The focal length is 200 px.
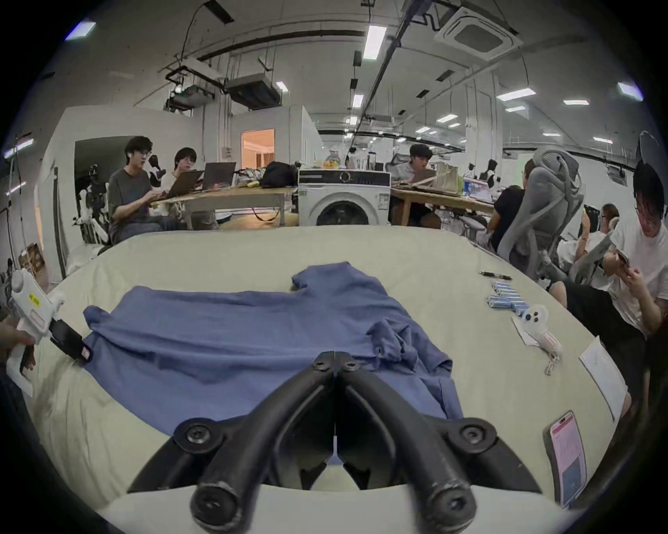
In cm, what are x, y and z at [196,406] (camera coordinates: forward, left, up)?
(15.9, 16.5, -16.7)

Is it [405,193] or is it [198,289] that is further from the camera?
[405,193]

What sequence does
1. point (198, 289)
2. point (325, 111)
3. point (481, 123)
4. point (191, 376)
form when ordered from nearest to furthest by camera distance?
point (191, 376) → point (198, 289) → point (481, 123) → point (325, 111)

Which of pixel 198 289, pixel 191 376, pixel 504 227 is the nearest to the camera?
pixel 191 376

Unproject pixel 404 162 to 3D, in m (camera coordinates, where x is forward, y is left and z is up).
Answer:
(1.881, -0.773, 1.140)

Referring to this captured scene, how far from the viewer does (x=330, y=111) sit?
6.116 meters

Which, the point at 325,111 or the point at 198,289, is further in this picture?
the point at 325,111

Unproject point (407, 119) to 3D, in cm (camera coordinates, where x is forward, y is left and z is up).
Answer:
(621.7, -300.3, 599.0)

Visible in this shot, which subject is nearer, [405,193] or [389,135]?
[405,193]

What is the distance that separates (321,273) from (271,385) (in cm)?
22.0

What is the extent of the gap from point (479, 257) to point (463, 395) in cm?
60.6

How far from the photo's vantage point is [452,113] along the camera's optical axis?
15.313 feet

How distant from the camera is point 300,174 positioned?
1.134 m

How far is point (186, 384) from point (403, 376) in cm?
28.3

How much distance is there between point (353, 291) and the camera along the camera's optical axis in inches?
14.08

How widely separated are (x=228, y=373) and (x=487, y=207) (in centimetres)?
165.0

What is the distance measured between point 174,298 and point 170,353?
0.176 meters

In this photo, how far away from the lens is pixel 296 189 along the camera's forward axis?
109.5cm

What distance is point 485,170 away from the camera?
430.3cm

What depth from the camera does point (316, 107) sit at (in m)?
5.952

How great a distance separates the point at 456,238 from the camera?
83.0 centimetres

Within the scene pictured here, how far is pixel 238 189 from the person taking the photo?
1120 millimetres

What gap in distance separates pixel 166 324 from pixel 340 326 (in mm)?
321
